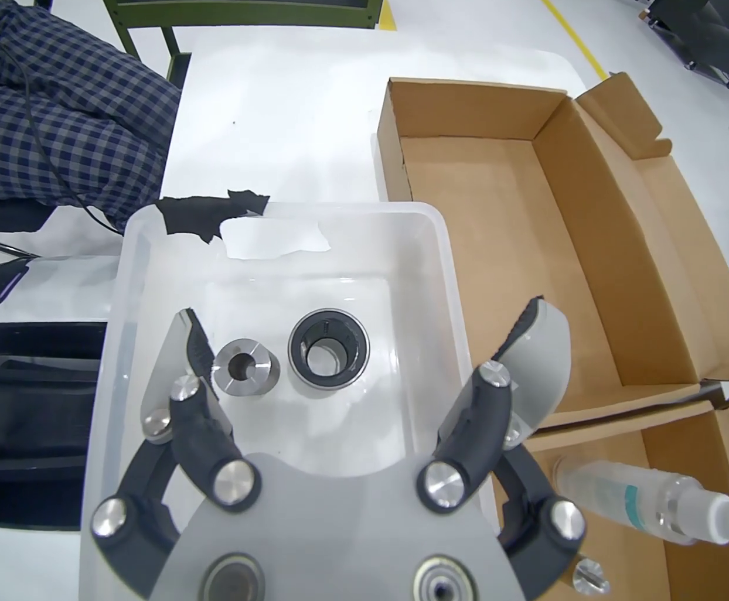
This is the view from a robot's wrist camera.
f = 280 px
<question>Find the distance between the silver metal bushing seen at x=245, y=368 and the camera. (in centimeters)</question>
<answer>19.3 centimeters, roughly.</answer>
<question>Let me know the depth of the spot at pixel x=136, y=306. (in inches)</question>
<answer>The spot at pixel x=136, y=306 sits about 6.0 inches away.</answer>
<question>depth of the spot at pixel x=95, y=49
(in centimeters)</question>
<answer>The camera is 36.4 centimeters from the spot at pixel x=95, y=49.</answer>
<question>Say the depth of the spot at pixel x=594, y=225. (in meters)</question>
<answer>I'd estimate 0.287 meters.</answer>
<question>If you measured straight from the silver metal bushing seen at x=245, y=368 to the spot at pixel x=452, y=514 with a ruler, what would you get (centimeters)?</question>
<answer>Looks like 17.1 centimeters.</answer>
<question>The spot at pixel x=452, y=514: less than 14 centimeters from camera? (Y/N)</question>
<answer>Y.</answer>
